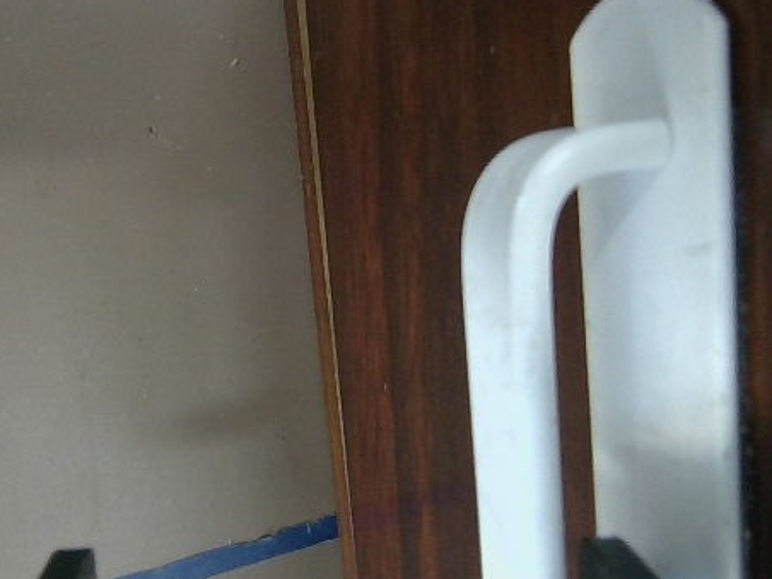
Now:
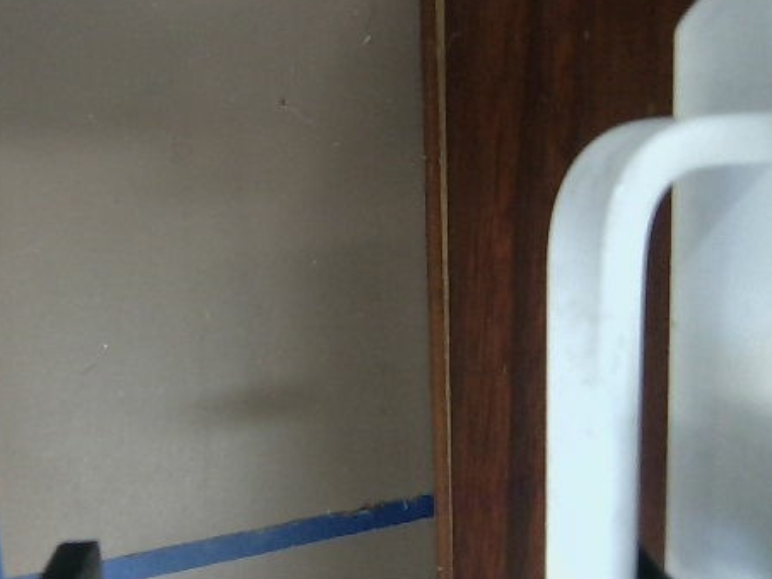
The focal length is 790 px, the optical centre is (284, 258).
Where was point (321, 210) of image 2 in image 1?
[199, 237]
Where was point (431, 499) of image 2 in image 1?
[334, 520]
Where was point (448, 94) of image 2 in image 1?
[316, 114]
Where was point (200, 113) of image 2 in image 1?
[64, 146]
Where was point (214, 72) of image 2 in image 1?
[75, 104]
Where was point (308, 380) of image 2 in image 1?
[198, 410]
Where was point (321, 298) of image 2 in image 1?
[206, 325]
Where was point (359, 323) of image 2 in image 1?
[247, 348]
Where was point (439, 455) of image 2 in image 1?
[339, 475]
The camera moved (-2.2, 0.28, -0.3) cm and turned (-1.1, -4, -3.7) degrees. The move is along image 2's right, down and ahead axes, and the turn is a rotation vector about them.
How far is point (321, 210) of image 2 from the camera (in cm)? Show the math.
Same point in image 1: (199, 237)
Lens distortion: small
With the camera's turn undone = (199, 237) rotated by (1.1, 4, 3.7) degrees = (256, 218)
Disparity in x = 256 - 321 = -65 px
Pixels from centre = 256 - 284 = -28 px
Depth = (focal length * move right - pixels from centre * move ahead) / disparity = (790 * (-2.2) - (-28) * (-0.3)) / (-65) = (-1738 - 8.4) / (-65) = -1746.4 / (-65) = 26.9 cm
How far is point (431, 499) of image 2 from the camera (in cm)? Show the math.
Same point in image 1: (334, 520)
Lens distortion: small
With the camera's turn undone = (334, 520) rotated by (1.1, 4, 3.7) degrees = (373, 509)
Disparity in x = 373 - 431 = -58 px
Pixels from centre = 373 - 284 = 89 px
Depth = (focal length * move right - pixels from centre * move ahead) / disparity = (790 * (-2.2) - 89 * (-0.3)) / (-58) = (-1738 - (-26.7)) / (-58) = -1711.3 / (-58) = 29.5 cm
